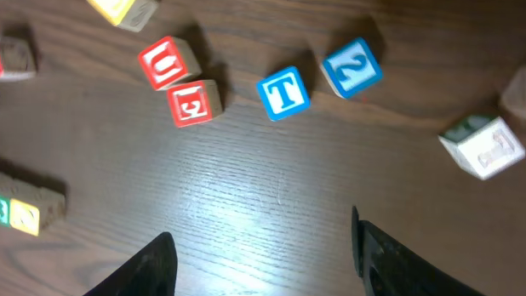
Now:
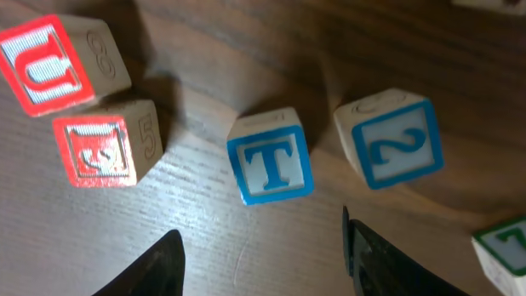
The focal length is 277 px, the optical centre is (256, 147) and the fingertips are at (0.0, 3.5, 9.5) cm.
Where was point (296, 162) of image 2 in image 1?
[296, 88]
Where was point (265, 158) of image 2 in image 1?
[279, 89]
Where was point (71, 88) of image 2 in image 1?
[176, 70]
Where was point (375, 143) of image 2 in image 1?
[338, 68]
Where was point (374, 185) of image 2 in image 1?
[346, 94]
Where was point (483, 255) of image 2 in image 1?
[447, 145]
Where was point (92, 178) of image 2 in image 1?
[187, 119]
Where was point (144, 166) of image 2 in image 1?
[214, 113]
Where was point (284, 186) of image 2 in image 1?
[293, 104]
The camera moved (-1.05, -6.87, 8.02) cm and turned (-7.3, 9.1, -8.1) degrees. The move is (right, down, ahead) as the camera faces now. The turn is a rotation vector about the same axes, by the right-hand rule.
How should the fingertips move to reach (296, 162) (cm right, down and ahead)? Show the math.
Match in image 1: (296, 88)
Lens distortion: small
Corrected for the turn = (296, 88) rotated by (7.3, -9.1, 8.1) degrees = (263, 54)
Disparity in y = 54 - 162 = -108 px
Pixels from centre = 54 - 147 = -93 px
Depth = (focal length * move down - pixels from centre * move ahead) / disparity = (277 * (-6.87) - (-93) * 8.02) / (-108) = (-1902.99 - (-745.86)) / (-108) = -1157.13 / (-108) = 10.7 cm
Right of the camera = (x - centre x) * depth / focal length = (296 - 256) * 10.7 / 277 = 1.5 cm
Down from the camera = (y - centre y) * depth / focal length = (162 - 147) * 10.7 / 277 = 0.6 cm
Offset = (right, down, depth) - fingertips = (1.5, 0.6, 10.7) - (0.0, 3.5, 9.5) = (1.5, -2.9, 1.2) cm
Is that point where the fingertips would close? no
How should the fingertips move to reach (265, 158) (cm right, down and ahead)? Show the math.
Match in image 1: (279, 89)
Lens distortion: small
Corrected for the turn = (279, 89) rotated by (7.3, -9.1, 8.1) degrees = (246, 52)
Disparity in y = 52 - 158 = -106 px
Pixels from centre = 52 - 147 = -95 px
Depth = (focal length * move down - pixels from centre * move ahead) / disparity = (277 * (-6.87) - (-95) * 8.02) / (-106) = (-1902.99 - (-761.9)) / (-106) = -1141.09 / (-106) = 10.8 cm
Right of the camera = (x - centre x) * depth / focal length = (265 - 256) * 10.8 / 277 = 0.4 cm
Down from the camera = (y - centre y) * depth / focal length = (158 - 147) * 10.8 / 277 = 0.4 cm
Offset = (right, down, depth) - fingertips = (0.4, 0.4, 10.8) - (0.0, 3.5, 9.5) = (0.4, -3.1, 1.3) cm
Is that point where the fingertips would close? no
